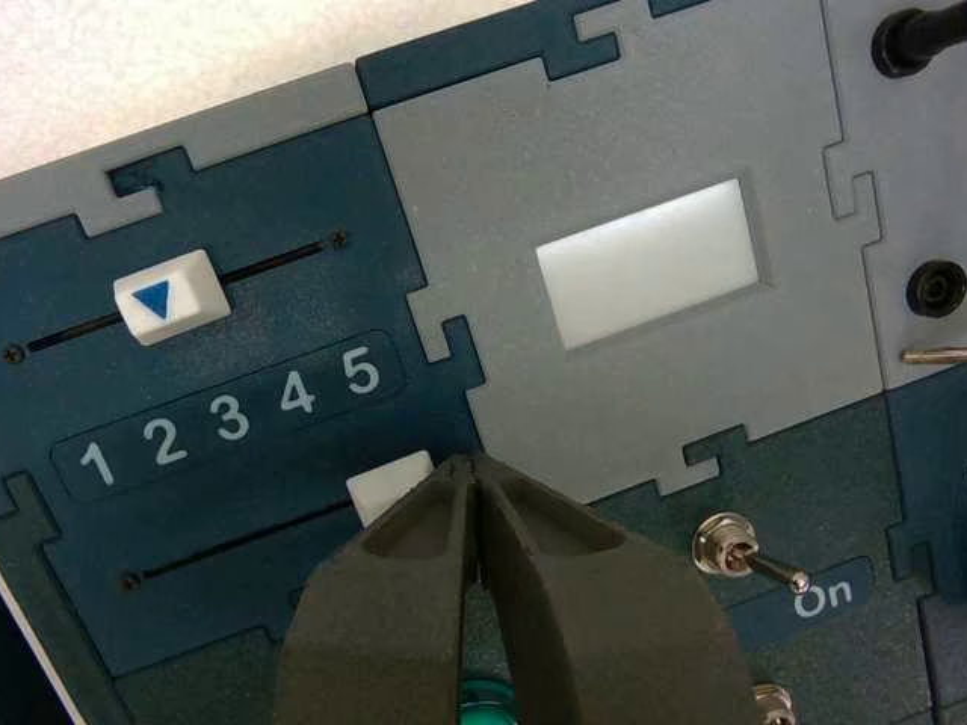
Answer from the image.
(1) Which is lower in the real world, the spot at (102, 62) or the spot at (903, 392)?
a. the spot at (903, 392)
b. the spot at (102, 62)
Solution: b. the spot at (102, 62)
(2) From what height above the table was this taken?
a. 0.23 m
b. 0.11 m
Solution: a. 0.23 m
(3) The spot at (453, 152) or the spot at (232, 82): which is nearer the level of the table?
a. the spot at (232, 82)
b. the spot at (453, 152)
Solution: a. the spot at (232, 82)
